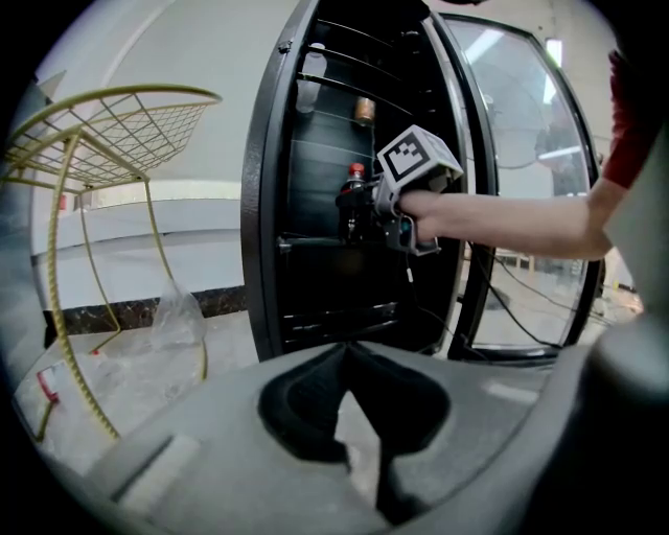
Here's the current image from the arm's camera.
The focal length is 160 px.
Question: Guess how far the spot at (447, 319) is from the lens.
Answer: around 11.8 inches

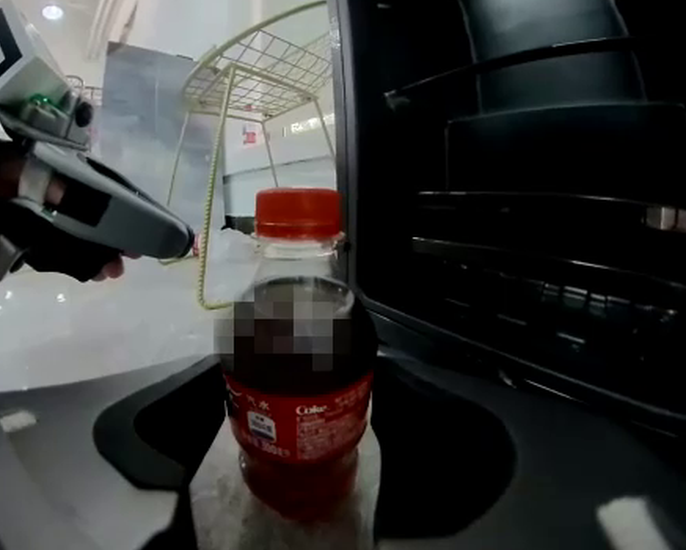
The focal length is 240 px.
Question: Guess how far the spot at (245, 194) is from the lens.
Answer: around 37.1 inches

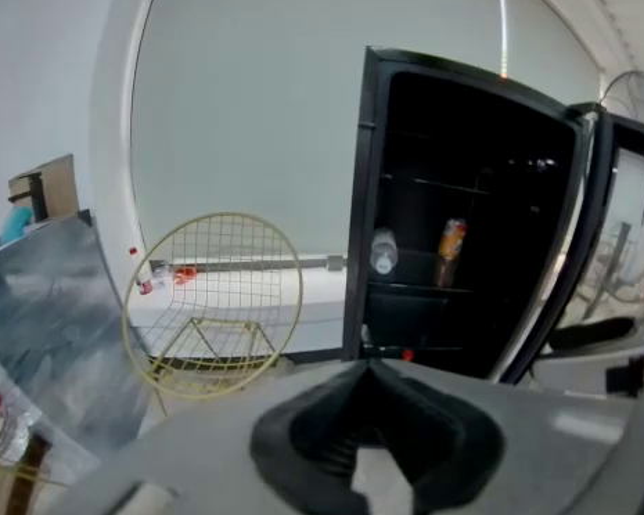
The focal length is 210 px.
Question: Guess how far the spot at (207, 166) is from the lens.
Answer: around 30.1 inches

